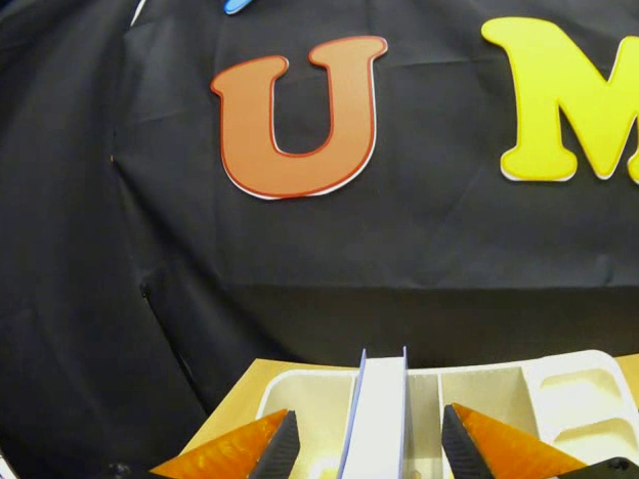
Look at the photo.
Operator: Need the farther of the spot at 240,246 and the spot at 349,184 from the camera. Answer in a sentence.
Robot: In this photo, of the spot at 240,246 and the spot at 349,184, the more distant one is the spot at 240,246.
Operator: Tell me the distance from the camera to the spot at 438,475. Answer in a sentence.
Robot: The depth of the spot at 438,475 is 25.8 cm.
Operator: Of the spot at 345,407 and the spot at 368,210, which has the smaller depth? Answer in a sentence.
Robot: Of the spot at 345,407 and the spot at 368,210, nearest the camera position is the spot at 345,407.
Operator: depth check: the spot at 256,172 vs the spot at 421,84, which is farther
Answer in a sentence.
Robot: In this photo, of the spot at 256,172 and the spot at 421,84, the more distant one is the spot at 256,172.
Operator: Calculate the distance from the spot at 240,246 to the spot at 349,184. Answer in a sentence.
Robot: Taking depth into account, the spot at 240,246 and the spot at 349,184 are 21.9 cm apart.
